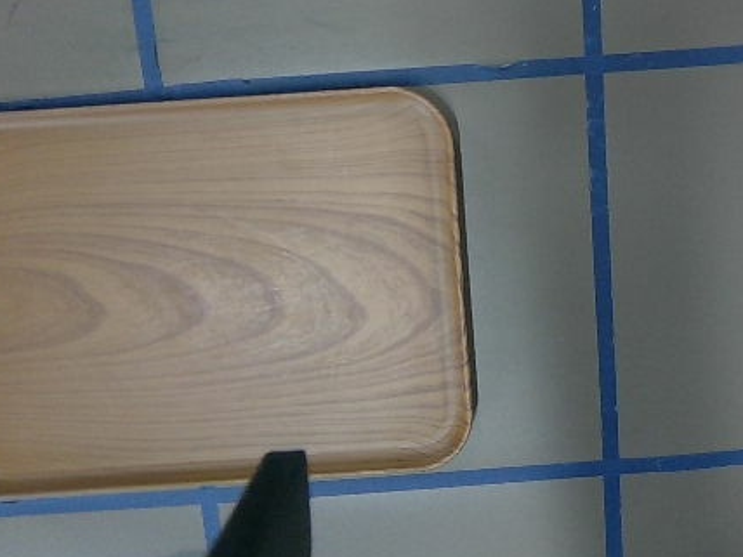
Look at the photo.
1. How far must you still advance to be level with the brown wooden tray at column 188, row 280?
~0.296 meters
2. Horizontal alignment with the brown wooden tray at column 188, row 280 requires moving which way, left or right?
Left
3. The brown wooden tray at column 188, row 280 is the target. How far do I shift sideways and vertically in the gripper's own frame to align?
Left by 0.184 meters / down by 0.034 meters
